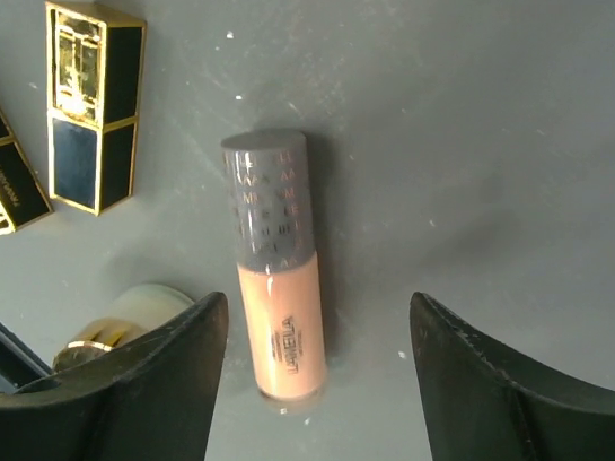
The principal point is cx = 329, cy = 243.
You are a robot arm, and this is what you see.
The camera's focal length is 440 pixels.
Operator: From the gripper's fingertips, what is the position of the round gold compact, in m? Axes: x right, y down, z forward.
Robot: (-0.087, 0.014, 0.048)
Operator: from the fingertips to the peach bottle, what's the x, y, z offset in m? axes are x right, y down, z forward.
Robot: (-0.015, -0.009, 0.014)
